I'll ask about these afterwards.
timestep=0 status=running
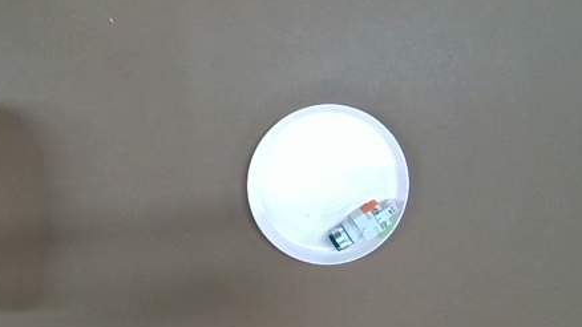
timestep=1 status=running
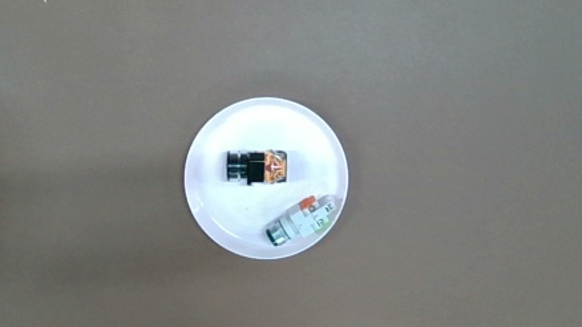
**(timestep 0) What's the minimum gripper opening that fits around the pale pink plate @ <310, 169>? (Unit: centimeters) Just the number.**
18.4

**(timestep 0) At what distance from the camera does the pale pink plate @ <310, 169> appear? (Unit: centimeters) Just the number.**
60.0

